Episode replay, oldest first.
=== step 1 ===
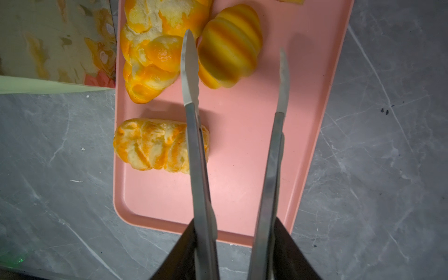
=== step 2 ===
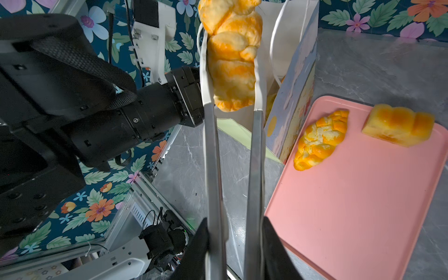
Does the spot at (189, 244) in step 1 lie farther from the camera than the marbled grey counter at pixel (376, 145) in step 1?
no

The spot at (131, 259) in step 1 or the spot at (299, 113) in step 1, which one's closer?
the spot at (299, 113) in step 1

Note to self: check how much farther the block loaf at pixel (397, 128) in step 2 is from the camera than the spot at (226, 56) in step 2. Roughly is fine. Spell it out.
eighteen centimetres

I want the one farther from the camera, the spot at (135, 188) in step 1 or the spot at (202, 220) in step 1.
the spot at (135, 188) in step 1

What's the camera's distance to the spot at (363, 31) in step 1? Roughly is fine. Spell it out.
twenty centimetres

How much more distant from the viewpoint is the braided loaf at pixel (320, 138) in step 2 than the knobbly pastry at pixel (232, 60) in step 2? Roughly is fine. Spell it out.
twenty-six centimetres

